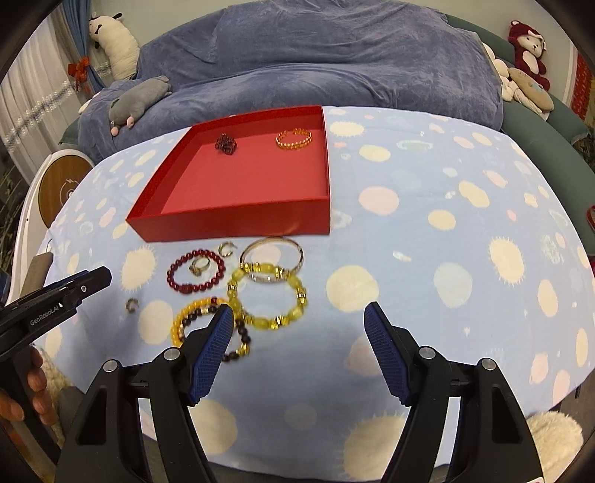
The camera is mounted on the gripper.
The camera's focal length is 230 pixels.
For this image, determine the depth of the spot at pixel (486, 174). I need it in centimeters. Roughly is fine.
27 cm
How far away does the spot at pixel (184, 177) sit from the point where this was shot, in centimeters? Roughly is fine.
33 cm
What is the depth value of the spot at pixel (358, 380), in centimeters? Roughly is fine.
15 cm
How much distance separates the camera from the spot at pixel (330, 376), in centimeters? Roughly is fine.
16 cm
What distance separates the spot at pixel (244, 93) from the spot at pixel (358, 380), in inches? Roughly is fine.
38 in
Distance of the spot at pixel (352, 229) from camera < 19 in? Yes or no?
yes
